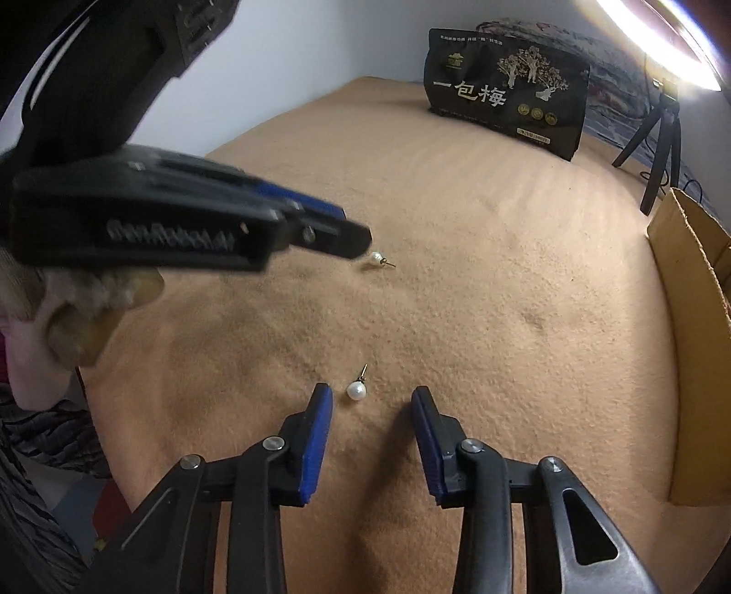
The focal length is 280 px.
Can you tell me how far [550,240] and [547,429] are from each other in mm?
137

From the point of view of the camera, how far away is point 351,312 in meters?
0.157

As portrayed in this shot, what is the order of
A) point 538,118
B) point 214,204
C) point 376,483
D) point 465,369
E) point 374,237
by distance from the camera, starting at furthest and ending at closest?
point 538,118 > point 374,237 > point 465,369 > point 376,483 > point 214,204

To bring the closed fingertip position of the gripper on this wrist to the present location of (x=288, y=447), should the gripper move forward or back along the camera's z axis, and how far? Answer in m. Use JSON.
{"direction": "back", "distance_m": 0.053}

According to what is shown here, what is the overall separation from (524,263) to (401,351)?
0.102 meters

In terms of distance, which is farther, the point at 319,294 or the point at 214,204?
the point at 319,294

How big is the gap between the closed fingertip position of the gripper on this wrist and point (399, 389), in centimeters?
1.4

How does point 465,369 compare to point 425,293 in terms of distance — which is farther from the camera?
point 425,293

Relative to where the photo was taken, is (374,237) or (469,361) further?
(374,237)

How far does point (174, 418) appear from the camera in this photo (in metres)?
0.132

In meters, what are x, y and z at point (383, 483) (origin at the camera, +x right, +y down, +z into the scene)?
(0.007, 0.073, 0.107)

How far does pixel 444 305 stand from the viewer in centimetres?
15.1

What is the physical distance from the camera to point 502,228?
18.0 centimetres

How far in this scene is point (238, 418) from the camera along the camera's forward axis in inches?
5.15

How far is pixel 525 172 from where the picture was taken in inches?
8.91

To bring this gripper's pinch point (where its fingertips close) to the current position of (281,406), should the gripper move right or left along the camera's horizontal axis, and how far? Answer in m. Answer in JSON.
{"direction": "left", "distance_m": 0.044}

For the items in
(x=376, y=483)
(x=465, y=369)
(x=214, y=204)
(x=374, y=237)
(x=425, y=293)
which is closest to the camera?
(x=214, y=204)

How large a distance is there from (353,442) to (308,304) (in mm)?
84

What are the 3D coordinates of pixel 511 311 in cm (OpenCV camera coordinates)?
(8.1, -0.3, 14.4)

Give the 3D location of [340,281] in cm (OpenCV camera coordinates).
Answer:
(-1.7, -2.1, 17.0)

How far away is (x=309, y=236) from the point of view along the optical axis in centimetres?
10.7

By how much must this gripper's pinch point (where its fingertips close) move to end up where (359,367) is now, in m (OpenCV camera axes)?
(-0.005, -0.011, 0.010)

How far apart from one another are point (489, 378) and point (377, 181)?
7.37 inches

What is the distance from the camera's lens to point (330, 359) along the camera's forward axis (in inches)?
5.64

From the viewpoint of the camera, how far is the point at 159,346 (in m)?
0.163

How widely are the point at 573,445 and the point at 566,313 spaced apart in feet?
0.254

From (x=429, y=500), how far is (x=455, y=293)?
0.109 meters
